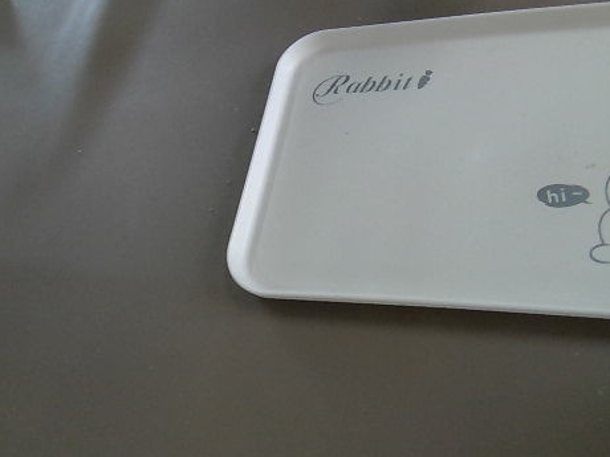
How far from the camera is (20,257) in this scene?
47.6 centimetres

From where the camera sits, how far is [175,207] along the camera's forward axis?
17.80 inches

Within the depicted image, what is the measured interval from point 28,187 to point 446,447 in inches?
15.44

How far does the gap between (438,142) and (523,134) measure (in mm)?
53

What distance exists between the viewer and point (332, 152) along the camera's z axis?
1.408 feet

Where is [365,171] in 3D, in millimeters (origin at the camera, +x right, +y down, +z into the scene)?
(41, -38, 412)

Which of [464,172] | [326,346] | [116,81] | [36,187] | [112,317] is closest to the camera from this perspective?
[326,346]

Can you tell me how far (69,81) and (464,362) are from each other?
435mm

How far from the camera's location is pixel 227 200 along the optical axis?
1.442 ft

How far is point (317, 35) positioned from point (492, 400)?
30.2 centimetres

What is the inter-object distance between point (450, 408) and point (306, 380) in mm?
83

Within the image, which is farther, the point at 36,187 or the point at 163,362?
the point at 36,187

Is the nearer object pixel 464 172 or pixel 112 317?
pixel 464 172

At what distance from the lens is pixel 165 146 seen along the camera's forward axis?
487mm

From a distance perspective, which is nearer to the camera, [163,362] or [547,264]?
[547,264]

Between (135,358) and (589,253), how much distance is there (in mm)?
283

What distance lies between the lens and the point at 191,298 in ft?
1.338

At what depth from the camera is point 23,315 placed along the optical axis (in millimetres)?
446

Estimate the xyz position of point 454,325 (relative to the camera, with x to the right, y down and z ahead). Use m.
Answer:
(0.084, 0.055, 0.342)

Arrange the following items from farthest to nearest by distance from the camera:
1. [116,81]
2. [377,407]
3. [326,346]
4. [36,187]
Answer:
[116,81] → [36,187] → [326,346] → [377,407]

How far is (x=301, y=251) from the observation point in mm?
397

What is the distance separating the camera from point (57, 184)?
1.654ft

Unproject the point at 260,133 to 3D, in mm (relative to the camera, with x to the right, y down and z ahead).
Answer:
(-32, -68, 444)
